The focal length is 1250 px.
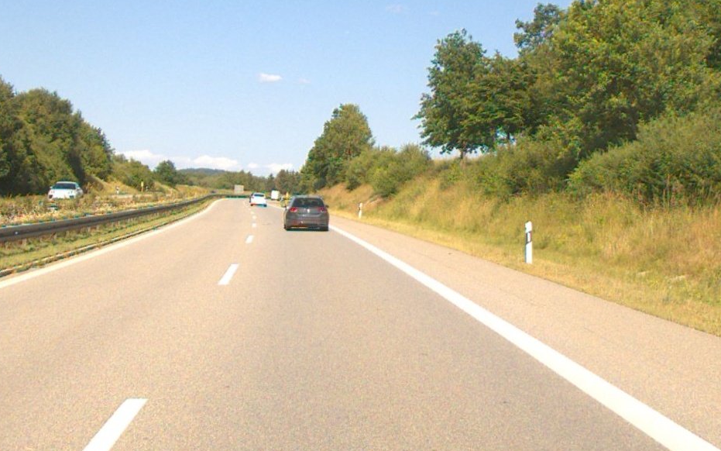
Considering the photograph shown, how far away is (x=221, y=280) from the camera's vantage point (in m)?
21.4

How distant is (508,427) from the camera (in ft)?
27.0

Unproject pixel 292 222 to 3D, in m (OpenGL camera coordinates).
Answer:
(-2.74, 0.10, -49.93)

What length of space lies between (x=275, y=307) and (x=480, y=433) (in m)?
8.85

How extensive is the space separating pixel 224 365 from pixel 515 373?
8.33 ft

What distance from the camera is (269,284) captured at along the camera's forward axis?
20.8 metres

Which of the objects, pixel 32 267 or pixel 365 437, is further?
pixel 32 267

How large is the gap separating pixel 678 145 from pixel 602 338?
2266 cm

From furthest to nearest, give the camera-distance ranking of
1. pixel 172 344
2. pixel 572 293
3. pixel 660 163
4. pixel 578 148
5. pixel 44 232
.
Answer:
1. pixel 578 148
2. pixel 660 163
3. pixel 44 232
4. pixel 572 293
5. pixel 172 344

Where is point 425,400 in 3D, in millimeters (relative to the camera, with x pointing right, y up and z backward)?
(485, -1243, -9389)

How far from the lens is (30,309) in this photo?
16294 millimetres

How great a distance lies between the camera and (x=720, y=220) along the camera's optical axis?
1204 inches

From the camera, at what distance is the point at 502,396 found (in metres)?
9.51

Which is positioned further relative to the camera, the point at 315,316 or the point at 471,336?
the point at 315,316

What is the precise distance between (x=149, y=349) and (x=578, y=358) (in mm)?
4117

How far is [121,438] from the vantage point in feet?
25.5

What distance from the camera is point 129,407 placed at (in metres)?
8.91

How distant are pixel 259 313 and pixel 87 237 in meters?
20.7

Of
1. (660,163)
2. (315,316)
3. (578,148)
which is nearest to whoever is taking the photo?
(315,316)

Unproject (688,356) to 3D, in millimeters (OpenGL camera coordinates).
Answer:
(3073, -1172, -11847)

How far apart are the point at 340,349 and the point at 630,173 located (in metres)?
28.3

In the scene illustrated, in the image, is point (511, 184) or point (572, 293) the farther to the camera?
point (511, 184)

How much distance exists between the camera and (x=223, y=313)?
52.2 ft
